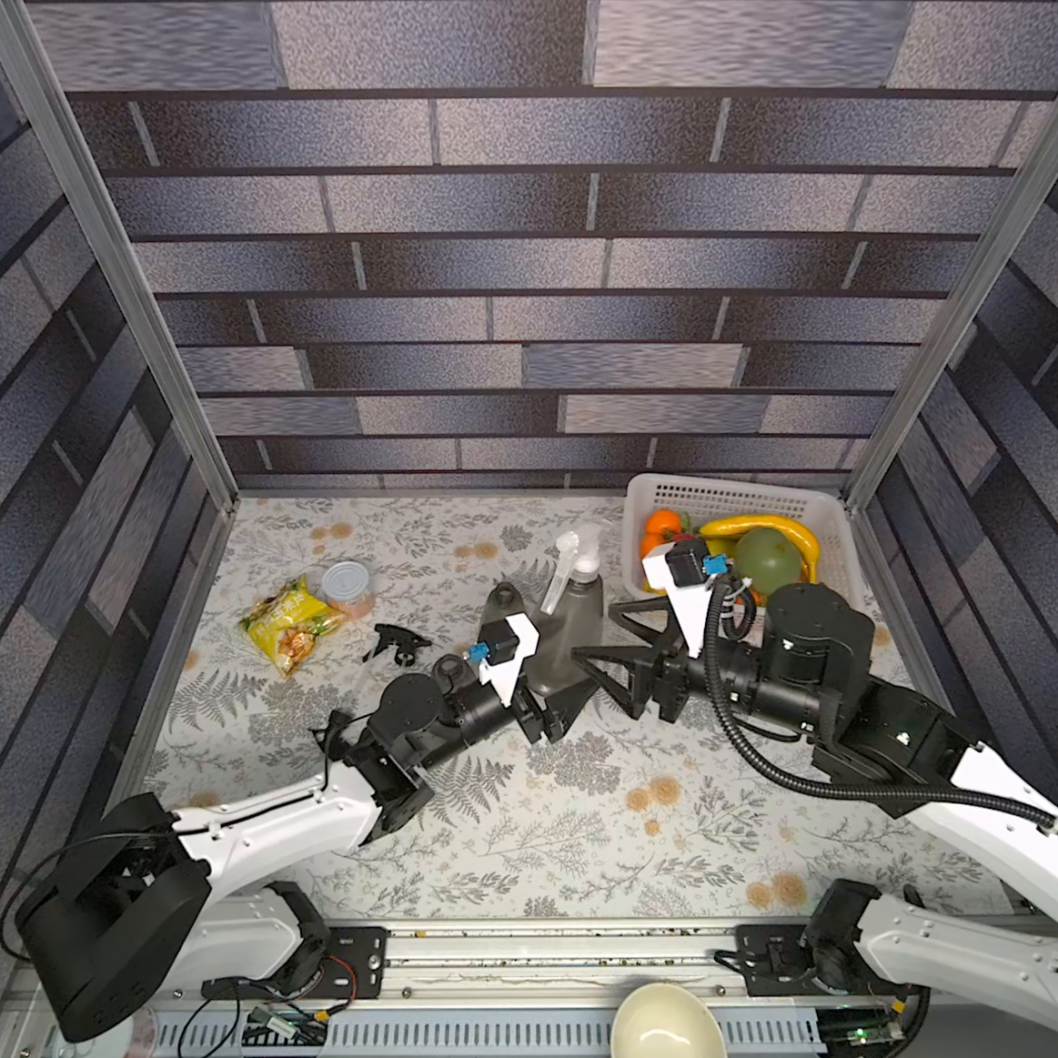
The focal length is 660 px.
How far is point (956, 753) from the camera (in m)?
0.461
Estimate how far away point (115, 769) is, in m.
0.949
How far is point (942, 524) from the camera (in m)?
1.037
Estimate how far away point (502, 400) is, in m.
1.132
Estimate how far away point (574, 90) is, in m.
0.786
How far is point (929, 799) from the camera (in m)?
0.445
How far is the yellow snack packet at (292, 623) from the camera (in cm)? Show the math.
Endpoints: (263, 648), (320, 598)
True span ≈ 11.1 cm
Span in the image = √((320 − 263)² + (648 − 598)²) = 76 px
Depth = focal length × true span ÷ span in the image = 660 × 11.1 ÷ 76 = 96.4 cm
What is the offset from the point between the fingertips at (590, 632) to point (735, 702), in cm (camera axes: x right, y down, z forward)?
10.7, 4.7, -8.6
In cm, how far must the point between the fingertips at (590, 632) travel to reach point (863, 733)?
23.8
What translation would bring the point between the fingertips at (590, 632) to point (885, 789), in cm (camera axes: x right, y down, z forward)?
18.6, 9.0, -16.2
